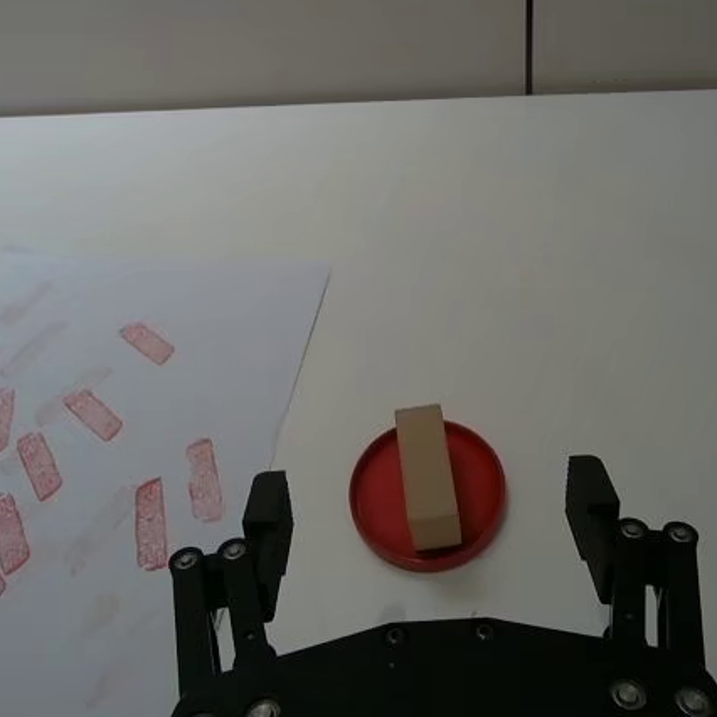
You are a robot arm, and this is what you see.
What width must the gripper clear to close on the stamp (cm)?
=> approx. 2 centimeters
Estimate the distance from the camera to the stamp. I need it in cm.
=> approx. 24 centimeters
What's the span of the stamp along its longest direction (cm)?
=> approx. 5 centimeters
